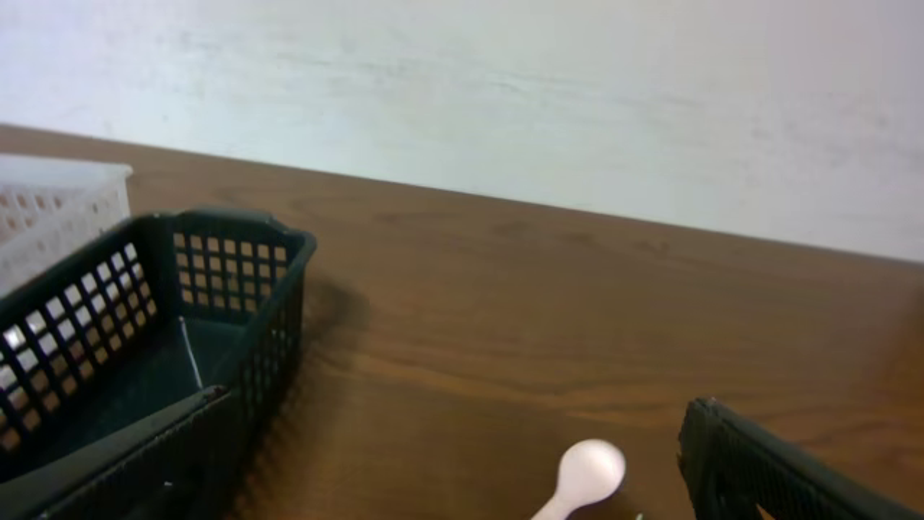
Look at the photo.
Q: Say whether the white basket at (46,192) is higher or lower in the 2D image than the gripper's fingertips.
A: higher
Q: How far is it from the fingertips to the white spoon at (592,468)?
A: 21.8 cm
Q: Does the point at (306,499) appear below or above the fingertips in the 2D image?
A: below
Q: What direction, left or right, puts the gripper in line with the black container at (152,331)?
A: left
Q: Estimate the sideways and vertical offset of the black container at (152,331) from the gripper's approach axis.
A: 21.6 cm to the left; 11.1 cm down
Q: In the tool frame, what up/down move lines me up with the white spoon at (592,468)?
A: 15.7 cm down
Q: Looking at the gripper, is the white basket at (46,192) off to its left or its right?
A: left
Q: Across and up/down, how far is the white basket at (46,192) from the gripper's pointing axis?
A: 31.9 cm to the left; 3.2 cm down
